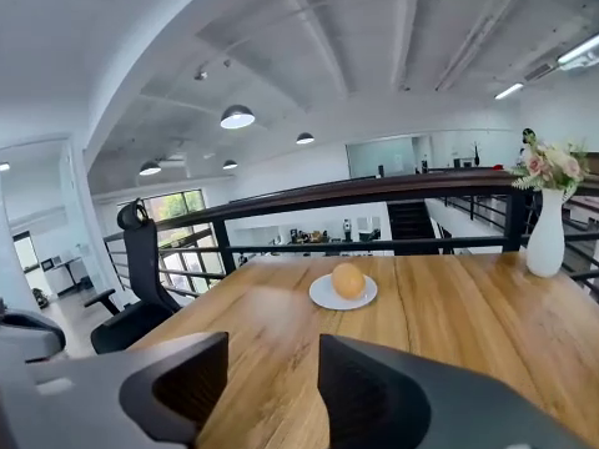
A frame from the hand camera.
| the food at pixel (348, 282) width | 7.8cm. |
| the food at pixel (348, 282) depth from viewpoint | 38.0cm. |
